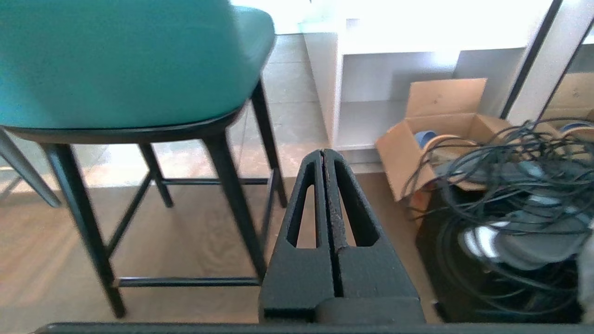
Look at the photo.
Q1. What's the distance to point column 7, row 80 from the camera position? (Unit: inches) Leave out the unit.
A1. 12.3

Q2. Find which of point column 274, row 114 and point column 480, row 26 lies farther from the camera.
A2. point column 274, row 114

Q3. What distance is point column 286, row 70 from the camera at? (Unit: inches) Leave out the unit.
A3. 73.1

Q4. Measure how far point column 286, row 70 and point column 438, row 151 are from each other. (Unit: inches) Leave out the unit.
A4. 47.7

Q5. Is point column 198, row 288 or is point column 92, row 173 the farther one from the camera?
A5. point column 92, row 173

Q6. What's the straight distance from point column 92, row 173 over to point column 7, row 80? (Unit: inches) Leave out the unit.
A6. 38.3

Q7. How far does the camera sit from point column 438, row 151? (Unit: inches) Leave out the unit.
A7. 36.0

